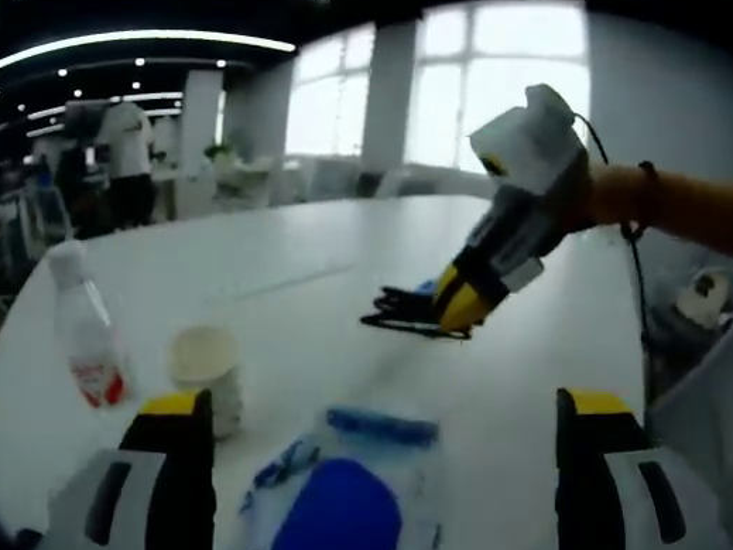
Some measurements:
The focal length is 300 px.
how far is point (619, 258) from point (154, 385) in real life 144.5 cm.
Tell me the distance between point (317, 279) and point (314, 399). 28.4 cm.
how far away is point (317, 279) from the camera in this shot 53.0 cm.
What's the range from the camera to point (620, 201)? 16.6 cm.
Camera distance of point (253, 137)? 467.1 cm.
